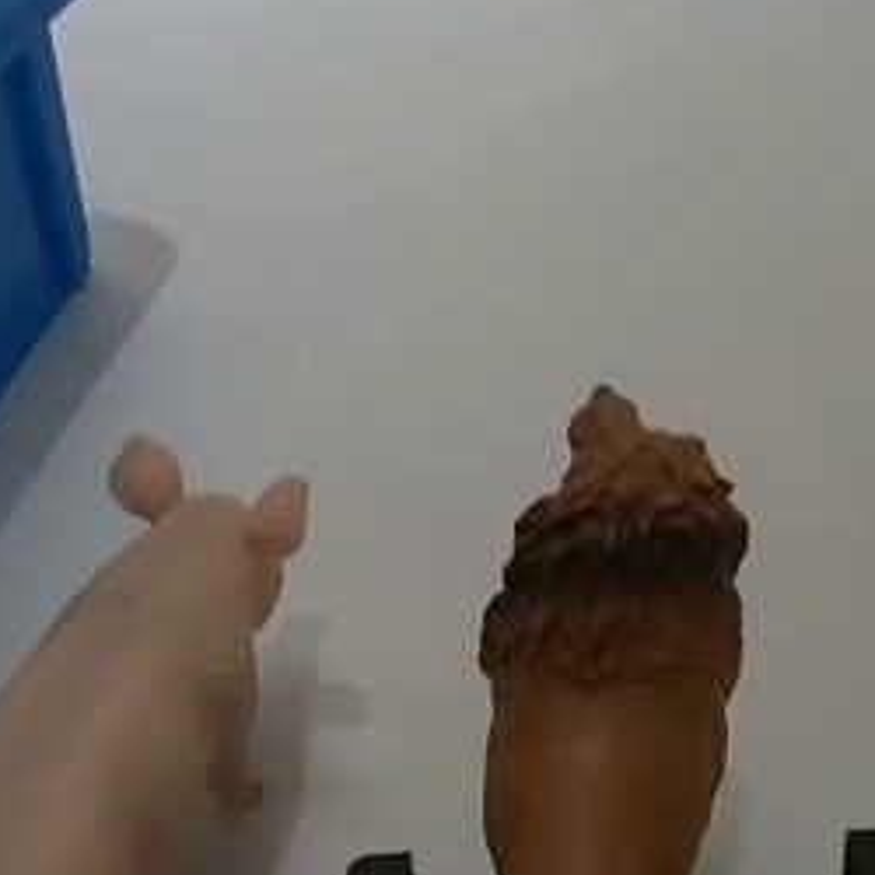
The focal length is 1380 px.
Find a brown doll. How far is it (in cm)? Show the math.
Location: (610, 628)
Edge pixels: (487, 773), (708, 810)
Span in the image = sqrt((708 - 487)^2 + (810 - 773)^2) = 224 px
Actual span: about 2.6 cm
Depth = focal length * actual span / span in the image = 1380 * 2.6 / 224 = 16.0 cm
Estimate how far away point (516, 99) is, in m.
0.366
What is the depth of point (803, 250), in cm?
32.7
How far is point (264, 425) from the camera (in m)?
0.273
